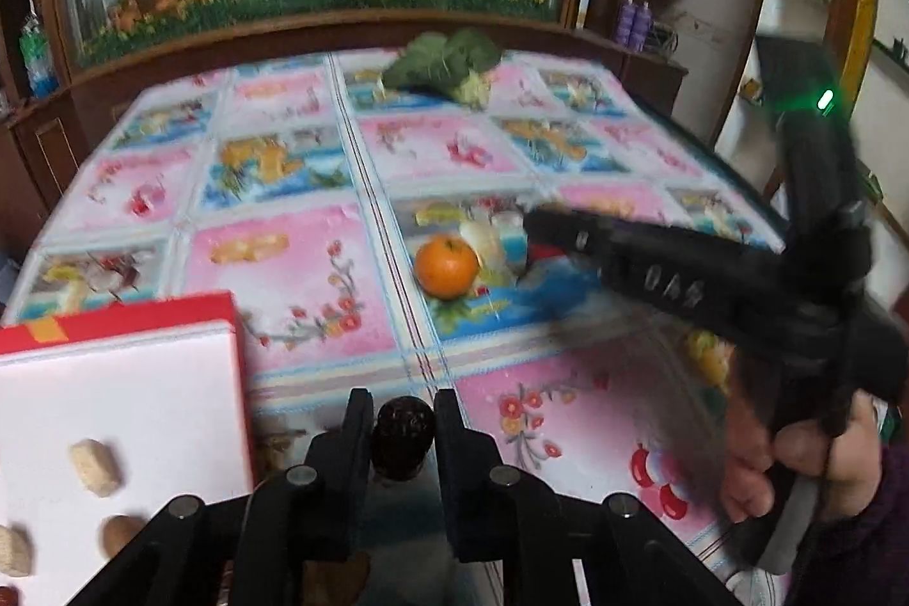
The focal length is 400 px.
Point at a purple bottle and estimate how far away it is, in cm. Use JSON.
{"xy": [643, 20], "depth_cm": 100.3}
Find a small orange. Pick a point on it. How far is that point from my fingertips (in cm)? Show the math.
Where the fingertips would meet: at (402, 401), depth ≈ 13.1 cm
Small orange: at (444, 262), depth ≈ 20.6 cm
Forward = object depth − fingertip depth = 20.6 − 13.1 = 7.5 cm
Right of the fingertips ≈ 2.2 cm
Down from the fingertips ≈ -5.3 cm
Straight-line distance = √(forward² + right² + down²) = √(7.5² + 2.2² + (-5.3)²) = 9.4 cm
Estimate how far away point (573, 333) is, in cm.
21.0
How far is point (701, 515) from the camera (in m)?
0.134
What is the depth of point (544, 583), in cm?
4.9
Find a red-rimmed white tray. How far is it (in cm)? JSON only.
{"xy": [145, 378], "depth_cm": 16.8}
